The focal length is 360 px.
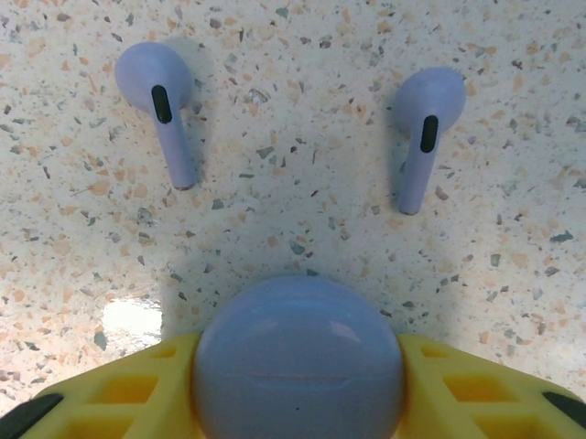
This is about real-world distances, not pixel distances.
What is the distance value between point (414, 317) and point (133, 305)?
0.242ft

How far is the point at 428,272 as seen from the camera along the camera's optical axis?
92 mm

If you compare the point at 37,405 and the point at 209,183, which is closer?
the point at 37,405

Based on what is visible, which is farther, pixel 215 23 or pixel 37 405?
pixel 215 23

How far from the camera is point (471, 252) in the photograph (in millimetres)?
91

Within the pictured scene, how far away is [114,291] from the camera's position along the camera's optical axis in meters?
0.093

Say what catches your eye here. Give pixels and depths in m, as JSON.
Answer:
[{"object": "lilac charging case", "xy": [298, 361], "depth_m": 0.076}]

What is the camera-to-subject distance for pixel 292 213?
9.0cm

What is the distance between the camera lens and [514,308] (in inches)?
3.67

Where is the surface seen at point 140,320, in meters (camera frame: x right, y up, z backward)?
(-0.041, -0.026, -0.094)

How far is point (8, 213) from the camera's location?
0.091 meters

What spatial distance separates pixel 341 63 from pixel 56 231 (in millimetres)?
83

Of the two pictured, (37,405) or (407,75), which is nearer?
(37,405)

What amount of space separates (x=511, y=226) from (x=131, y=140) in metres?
0.098

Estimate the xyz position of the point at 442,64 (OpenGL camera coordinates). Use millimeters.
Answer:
(36, 39, -86)

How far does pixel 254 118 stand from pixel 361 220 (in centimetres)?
3.7

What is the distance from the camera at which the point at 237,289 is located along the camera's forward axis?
0.093 m

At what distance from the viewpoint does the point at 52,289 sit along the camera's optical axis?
0.093 metres
